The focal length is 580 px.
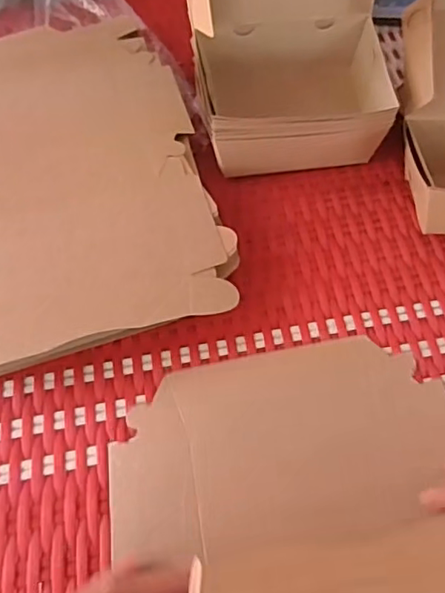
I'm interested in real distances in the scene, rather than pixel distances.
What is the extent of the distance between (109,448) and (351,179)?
282 mm

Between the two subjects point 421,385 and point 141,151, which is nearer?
point 421,385

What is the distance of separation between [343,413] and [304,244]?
0.453ft

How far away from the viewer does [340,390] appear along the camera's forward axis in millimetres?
379

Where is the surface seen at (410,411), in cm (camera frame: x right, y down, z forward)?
(12.2, 7.5, 36.9)

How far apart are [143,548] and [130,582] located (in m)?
0.051

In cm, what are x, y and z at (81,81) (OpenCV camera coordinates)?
(-12.0, -18.5, 50.5)

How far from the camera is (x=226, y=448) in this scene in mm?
359

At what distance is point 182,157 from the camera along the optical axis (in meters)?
0.459

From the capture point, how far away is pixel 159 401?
0.386m

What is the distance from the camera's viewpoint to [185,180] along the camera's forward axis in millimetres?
444

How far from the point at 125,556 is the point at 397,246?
0.284m

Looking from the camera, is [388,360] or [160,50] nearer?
[388,360]

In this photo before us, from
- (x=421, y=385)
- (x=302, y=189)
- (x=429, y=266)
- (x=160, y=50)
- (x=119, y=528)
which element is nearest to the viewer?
(x=119, y=528)

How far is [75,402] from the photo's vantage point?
39.1 cm

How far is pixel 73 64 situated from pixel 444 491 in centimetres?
44.9

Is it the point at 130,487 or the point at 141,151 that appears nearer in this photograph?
the point at 130,487

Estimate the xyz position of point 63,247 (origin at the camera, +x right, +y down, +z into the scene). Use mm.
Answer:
(-111, -34, 417)

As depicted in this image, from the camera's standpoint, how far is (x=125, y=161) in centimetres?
45.7

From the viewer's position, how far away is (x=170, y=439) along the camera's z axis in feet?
1.206

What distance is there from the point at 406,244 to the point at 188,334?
7.15 inches

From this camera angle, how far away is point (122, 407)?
0.387 meters

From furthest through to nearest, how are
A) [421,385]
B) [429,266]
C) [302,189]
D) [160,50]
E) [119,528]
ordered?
1. [160,50]
2. [302,189]
3. [429,266]
4. [421,385]
5. [119,528]
